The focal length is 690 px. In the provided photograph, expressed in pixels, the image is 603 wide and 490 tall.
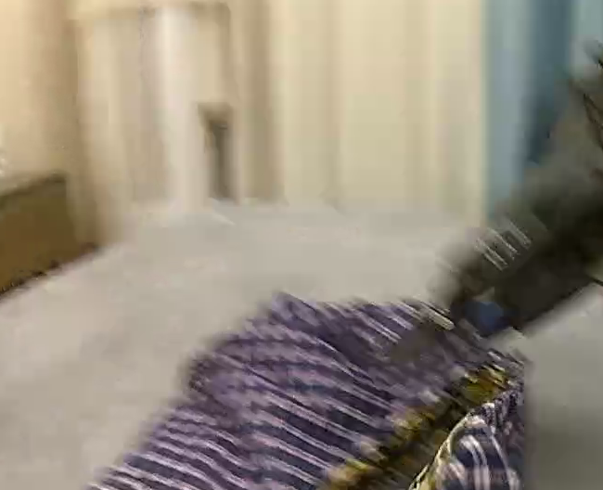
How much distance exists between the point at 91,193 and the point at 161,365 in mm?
1733

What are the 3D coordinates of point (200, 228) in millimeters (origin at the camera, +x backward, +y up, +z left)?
(-901, 24, 130)

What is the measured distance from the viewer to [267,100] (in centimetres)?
209.1

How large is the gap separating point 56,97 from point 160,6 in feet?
1.529

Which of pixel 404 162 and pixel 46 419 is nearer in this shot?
pixel 46 419

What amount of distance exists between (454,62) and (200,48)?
734 mm

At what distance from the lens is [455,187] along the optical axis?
6.075 feet

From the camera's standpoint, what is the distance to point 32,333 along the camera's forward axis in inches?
24.76

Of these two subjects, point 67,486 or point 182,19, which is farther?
point 182,19

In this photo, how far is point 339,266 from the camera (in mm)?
718

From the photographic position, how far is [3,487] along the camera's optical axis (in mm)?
398

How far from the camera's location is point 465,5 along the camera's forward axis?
5.599 ft

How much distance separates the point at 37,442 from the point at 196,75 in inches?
66.95

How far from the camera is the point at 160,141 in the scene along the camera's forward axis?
2.053 metres

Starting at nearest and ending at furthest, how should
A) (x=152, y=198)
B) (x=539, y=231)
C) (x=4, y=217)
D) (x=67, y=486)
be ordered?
(x=539, y=231), (x=67, y=486), (x=4, y=217), (x=152, y=198)

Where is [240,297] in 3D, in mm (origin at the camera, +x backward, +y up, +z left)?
(-657, -48, 57)

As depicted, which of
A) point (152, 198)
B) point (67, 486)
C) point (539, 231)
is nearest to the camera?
point (539, 231)

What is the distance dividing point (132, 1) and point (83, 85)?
35.3cm

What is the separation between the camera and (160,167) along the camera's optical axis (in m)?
2.072

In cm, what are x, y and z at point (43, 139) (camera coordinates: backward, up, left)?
(-207.0, 35.5, 80.9)

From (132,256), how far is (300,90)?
4.206 feet

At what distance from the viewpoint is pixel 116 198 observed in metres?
2.101

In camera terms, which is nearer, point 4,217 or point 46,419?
point 46,419
